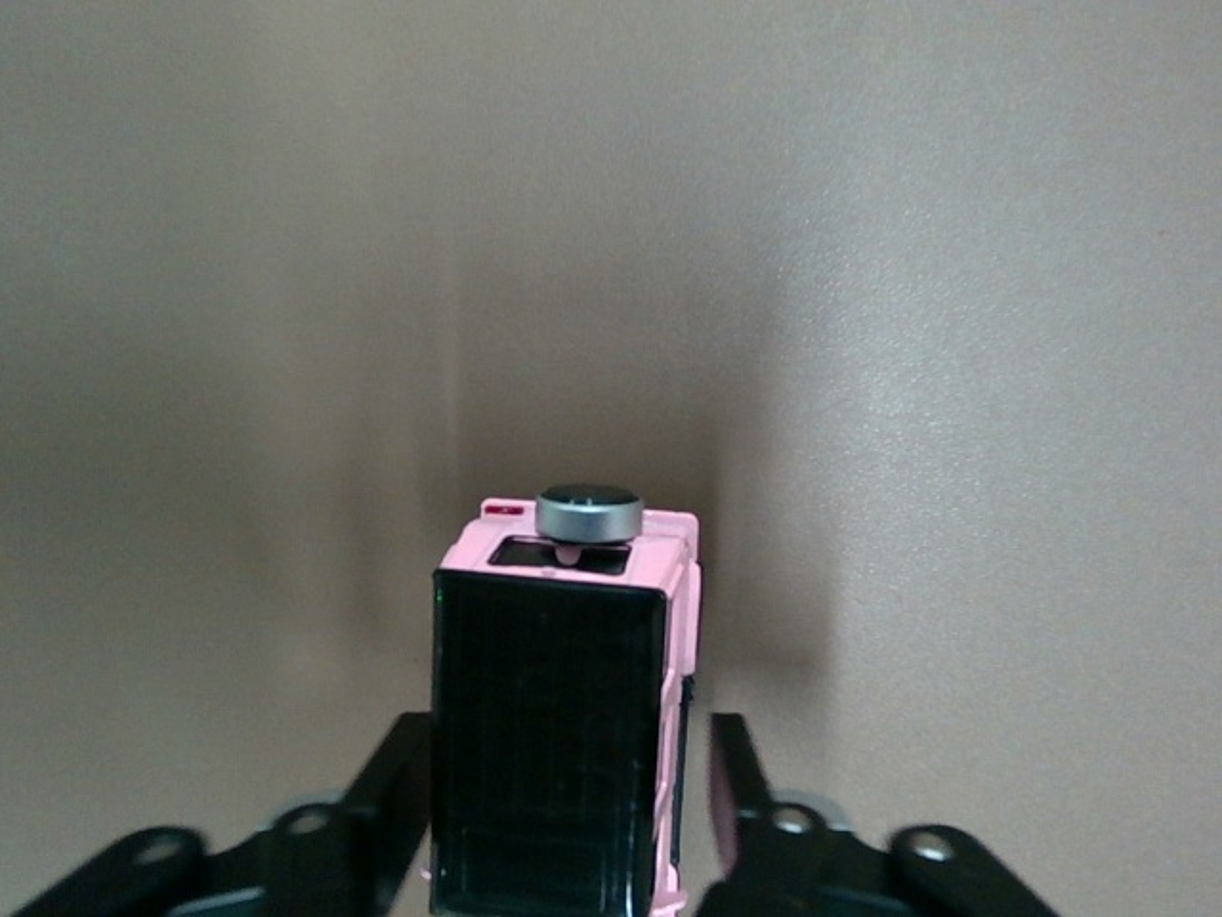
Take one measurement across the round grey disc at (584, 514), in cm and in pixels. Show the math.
Actual size ~ 2.0 cm
Edges: (535, 514), (642, 514)
Size in the image = 642 - 535 = 107 px
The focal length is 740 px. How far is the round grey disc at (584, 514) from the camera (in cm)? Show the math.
Depth = focal length * actual size / size in the image = 740 * 2.0 / 107 = 13.8 cm
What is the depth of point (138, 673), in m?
0.200
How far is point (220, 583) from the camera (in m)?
0.193
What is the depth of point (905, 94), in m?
0.155
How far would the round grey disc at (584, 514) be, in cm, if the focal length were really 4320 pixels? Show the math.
Depth = focal length * actual size / size in the image = 4320 * 2.0 / 107 = 80.7 cm
